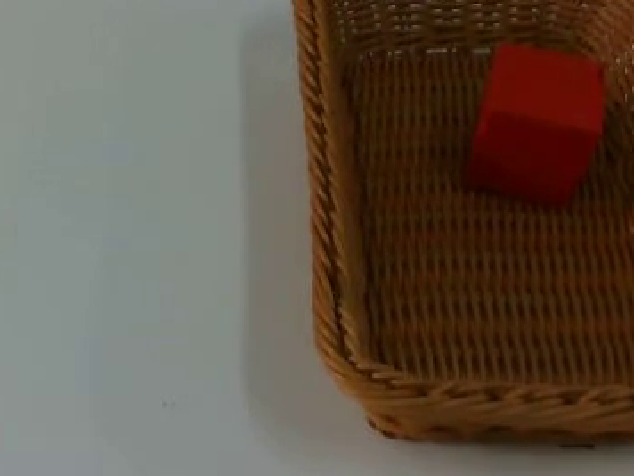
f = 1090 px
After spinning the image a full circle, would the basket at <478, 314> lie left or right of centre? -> right
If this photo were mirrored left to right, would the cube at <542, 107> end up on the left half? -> yes
